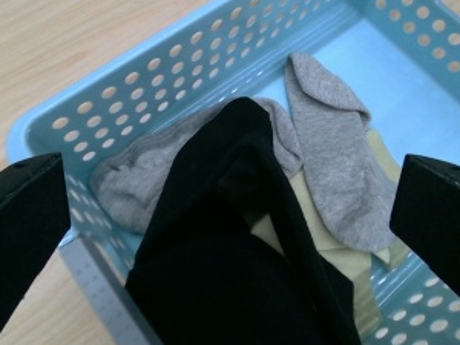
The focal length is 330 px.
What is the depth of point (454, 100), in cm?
26.4
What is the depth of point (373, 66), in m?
0.273
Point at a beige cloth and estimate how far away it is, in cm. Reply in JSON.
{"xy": [351, 259], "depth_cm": 21.8}
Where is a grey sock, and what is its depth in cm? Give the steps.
Pixel: (351, 189)
Opposite edges: (304, 53), (374, 250)
Span in the image = sqrt((374 - 304)**2 + (250 - 53)**2) = 209 px
Actual span ~ 14.8 cm
Depth = focal length * actual span / span in the image = 330 * 14.8 / 209 = 23.4 cm
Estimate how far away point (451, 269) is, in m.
0.074
